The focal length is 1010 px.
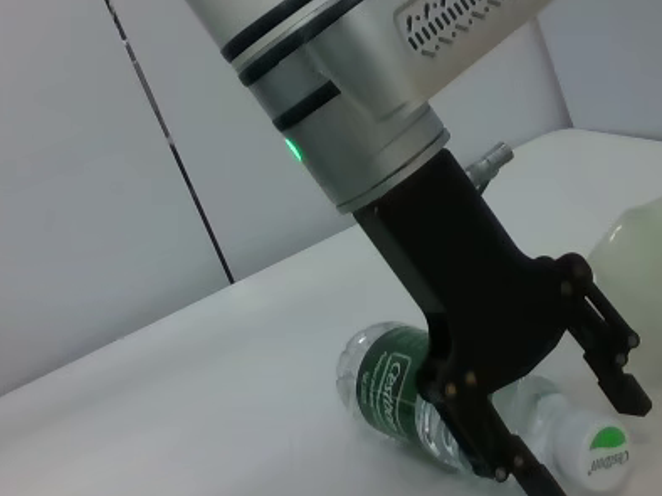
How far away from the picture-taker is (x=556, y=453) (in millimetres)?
435

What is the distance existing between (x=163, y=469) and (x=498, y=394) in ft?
0.829

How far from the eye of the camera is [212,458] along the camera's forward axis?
62.8 cm

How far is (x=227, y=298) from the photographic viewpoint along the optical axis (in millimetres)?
891

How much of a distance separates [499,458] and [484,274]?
72 mm

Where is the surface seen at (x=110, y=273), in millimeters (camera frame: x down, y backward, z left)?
(22, -901, 194)

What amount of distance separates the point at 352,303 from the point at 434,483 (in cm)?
27.3

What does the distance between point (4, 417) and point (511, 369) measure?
0.545 meters

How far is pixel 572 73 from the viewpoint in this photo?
0.935 m

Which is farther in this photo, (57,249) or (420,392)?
(57,249)

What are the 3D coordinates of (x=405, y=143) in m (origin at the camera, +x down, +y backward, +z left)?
(-0.039, -0.377, -0.028)

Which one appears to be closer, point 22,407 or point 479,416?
point 479,416

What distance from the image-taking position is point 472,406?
39.5cm

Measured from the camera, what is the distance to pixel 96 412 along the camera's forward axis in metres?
0.761

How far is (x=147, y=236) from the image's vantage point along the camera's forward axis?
35.65 inches

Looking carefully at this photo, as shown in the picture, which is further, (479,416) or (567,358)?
(567,358)

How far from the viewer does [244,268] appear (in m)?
0.948

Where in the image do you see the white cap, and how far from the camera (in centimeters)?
(604,458), 42.9 centimeters
